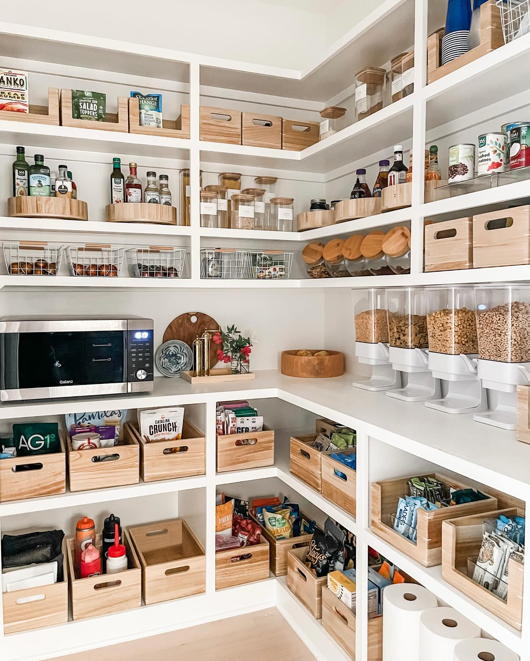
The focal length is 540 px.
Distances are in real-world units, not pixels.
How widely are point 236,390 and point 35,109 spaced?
1.45 m

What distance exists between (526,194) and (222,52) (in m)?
1.83

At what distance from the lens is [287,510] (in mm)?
2494

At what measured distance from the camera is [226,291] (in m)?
2.72

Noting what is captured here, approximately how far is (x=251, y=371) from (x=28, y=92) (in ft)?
5.22

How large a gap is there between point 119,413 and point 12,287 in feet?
2.23

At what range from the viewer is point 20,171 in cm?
216

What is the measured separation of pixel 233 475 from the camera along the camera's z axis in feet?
7.43

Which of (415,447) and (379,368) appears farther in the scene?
(379,368)

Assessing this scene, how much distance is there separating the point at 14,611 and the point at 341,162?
2.31 metres

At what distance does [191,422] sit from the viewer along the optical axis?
95.0 inches

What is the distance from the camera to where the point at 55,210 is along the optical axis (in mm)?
2127

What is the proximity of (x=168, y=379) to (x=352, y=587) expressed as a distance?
123cm

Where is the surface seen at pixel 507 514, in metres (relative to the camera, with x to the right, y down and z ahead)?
(0.69, 0.52, 1.54)

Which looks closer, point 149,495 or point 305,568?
point 305,568

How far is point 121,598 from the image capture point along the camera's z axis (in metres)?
2.13

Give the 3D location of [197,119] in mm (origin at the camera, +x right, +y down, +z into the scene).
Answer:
(-286, -894, 2305)

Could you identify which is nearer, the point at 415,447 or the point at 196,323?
the point at 415,447

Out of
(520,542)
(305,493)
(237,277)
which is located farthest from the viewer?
(237,277)

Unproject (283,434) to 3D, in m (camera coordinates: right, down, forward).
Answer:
(0.10, 0.54, 2.82)

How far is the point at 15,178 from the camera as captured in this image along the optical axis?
7.08 ft

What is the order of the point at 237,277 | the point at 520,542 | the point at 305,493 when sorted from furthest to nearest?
the point at 237,277 → the point at 305,493 → the point at 520,542

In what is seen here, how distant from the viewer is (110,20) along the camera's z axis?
2451 millimetres
